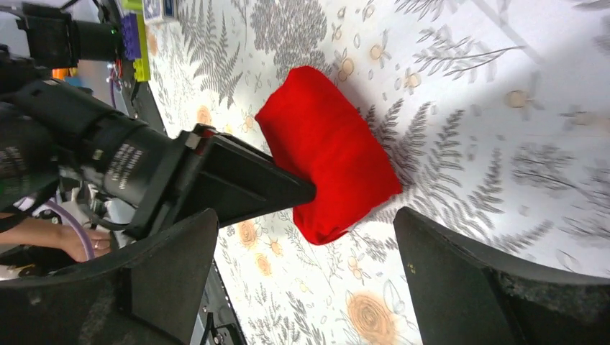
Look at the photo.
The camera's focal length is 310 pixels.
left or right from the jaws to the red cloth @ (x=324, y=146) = right
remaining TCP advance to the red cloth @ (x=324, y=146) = 7.0 centimetres
